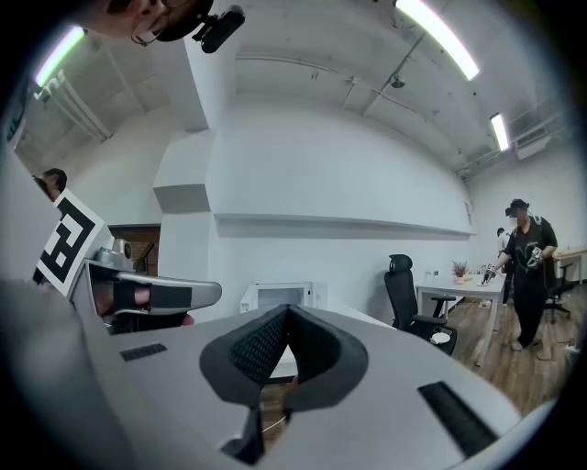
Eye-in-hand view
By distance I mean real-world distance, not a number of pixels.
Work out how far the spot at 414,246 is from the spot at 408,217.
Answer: about 42 centimetres
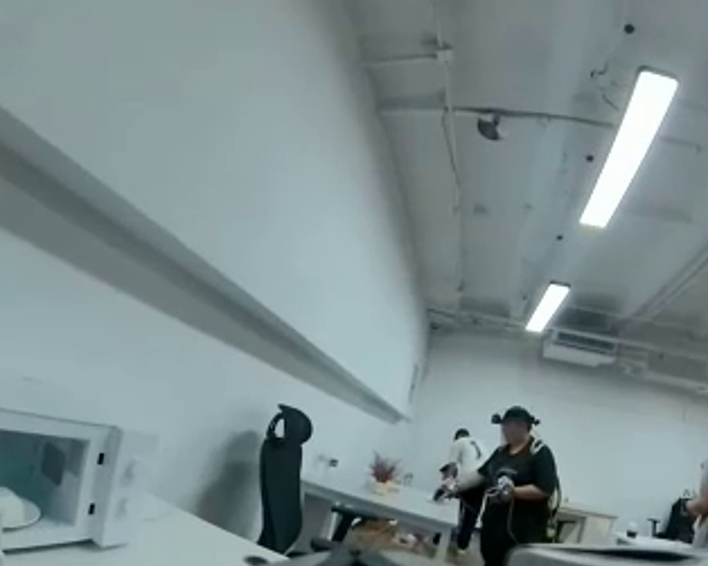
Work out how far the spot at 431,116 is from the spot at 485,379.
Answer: about 368 centimetres
